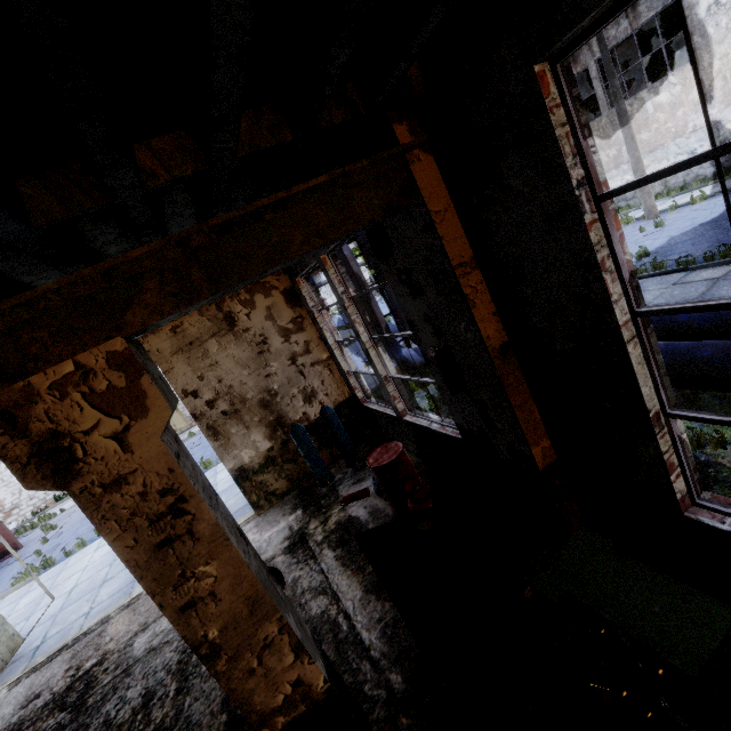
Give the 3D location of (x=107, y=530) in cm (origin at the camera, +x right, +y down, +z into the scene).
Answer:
(-154, 98, 218)

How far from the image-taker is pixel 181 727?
13.9 ft

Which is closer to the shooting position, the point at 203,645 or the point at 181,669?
the point at 203,645

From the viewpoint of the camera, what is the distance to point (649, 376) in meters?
2.49

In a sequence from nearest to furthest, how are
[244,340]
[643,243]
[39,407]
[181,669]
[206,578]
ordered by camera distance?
[39,407] < [206,578] < [181,669] < [244,340] < [643,243]

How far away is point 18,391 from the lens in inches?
78.7

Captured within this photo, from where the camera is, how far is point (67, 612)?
27.7ft

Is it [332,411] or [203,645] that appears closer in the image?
[203,645]

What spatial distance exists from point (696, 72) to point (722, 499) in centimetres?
2318

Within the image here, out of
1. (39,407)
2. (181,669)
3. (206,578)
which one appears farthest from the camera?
(181,669)

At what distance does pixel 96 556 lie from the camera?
10844 millimetres

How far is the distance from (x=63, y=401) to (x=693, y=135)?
25822 mm

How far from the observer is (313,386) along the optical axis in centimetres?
848

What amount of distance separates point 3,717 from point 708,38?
30.0 metres

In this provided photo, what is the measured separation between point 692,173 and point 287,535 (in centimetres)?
2464

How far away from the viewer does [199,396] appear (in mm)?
7559

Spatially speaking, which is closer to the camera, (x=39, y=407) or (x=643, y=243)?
(x=39, y=407)

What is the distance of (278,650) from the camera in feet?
8.52

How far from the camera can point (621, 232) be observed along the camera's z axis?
233 centimetres

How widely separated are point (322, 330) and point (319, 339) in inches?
18.6

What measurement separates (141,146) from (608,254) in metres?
2.71

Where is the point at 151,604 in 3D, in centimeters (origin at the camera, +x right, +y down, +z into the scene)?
(-404, 452, 690)

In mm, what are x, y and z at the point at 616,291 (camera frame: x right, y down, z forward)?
(1598, -470, 2330)
